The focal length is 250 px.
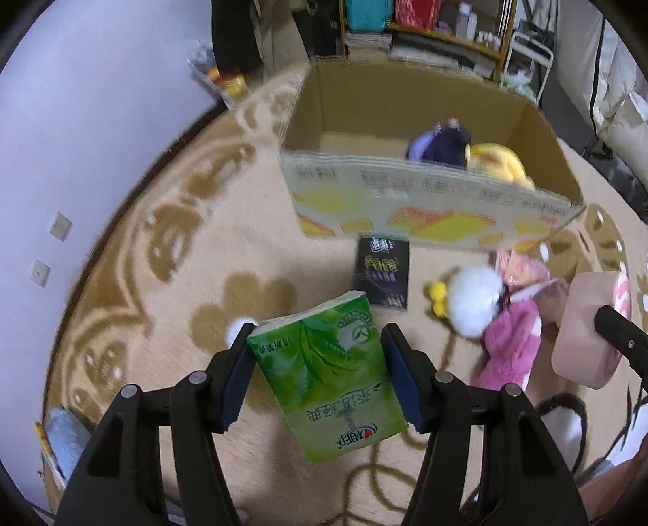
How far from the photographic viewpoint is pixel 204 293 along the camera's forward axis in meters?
0.224

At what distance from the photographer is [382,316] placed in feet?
0.675

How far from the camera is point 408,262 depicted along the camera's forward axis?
0.670ft

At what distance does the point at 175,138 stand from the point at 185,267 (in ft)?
3.549

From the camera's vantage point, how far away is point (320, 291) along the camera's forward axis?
21.8 cm

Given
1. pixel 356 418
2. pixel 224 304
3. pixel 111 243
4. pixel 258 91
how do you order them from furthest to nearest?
pixel 258 91, pixel 111 243, pixel 224 304, pixel 356 418

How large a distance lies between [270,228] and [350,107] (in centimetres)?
16.0

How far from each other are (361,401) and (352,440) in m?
0.022

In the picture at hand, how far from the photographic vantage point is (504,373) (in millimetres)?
137

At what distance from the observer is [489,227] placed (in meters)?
0.172

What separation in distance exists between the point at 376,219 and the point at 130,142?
1110mm

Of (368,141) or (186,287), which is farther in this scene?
(368,141)

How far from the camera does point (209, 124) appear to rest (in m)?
1.067

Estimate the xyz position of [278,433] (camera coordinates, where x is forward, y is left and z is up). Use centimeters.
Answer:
(16.8, 3.4, -13.8)

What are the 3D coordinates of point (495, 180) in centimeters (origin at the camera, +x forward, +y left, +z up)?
(11.8, -10.6, 5.1)

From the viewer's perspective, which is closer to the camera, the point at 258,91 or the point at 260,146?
the point at 260,146

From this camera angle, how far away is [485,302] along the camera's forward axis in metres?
0.160

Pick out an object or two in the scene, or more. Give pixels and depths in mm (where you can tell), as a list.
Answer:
- open cardboard box (425, 211): 167 mm
- lilac wall (81, 121)
- black pack (383, 275): 200 mm
- pink plush (514, 344): 138 mm
- white fluffy toy (474, 300): 161 mm
- green tissue pack (330, 376): 95 mm
